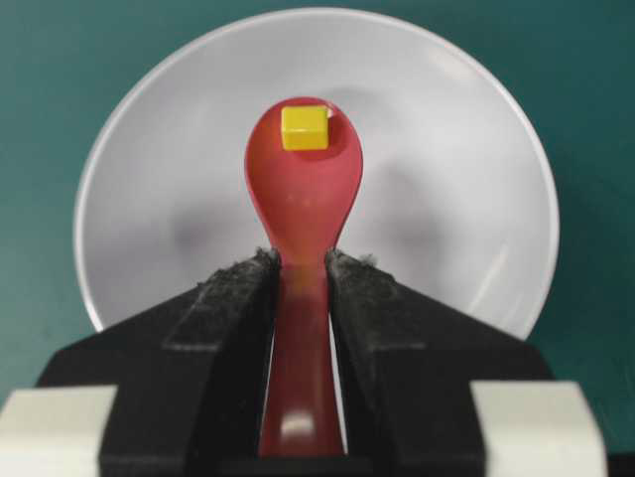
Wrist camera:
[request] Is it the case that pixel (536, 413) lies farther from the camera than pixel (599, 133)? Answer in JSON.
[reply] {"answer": false}
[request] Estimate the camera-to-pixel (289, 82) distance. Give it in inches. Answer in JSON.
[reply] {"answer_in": 10.2}
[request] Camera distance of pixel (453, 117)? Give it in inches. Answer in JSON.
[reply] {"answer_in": 9.7}
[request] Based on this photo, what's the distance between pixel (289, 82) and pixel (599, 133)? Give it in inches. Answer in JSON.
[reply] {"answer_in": 5.4}
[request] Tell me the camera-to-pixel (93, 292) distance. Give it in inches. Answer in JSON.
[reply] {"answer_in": 7.9}
